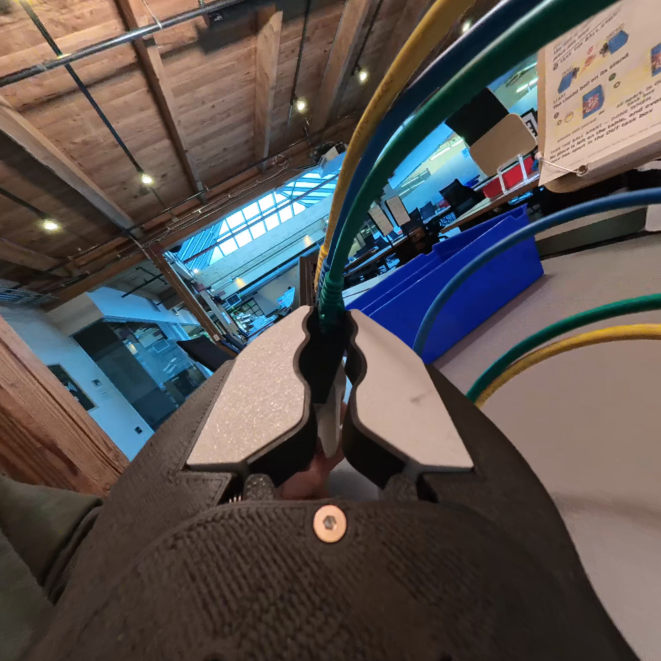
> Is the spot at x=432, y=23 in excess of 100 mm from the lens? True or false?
false
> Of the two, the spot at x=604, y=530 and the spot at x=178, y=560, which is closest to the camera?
Going with the spot at x=178, y=560.
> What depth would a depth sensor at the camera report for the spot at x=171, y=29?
It's roughly 2475 mm from the lens.
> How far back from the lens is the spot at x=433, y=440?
Close to 69 mm.
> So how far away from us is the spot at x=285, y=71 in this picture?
Roughly 3703 mm from the viewpoint.
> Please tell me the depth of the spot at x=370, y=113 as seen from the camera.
It's 76 mm away.
